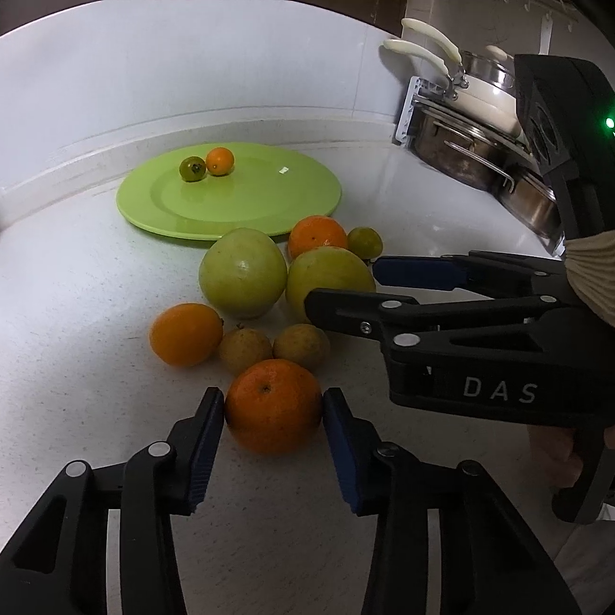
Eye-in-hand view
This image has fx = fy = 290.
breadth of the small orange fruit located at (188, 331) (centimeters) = 4
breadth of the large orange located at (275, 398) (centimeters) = 4
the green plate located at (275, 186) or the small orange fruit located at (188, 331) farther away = green plate
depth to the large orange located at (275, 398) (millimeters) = 109
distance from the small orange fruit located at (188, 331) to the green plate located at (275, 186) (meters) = 0.21
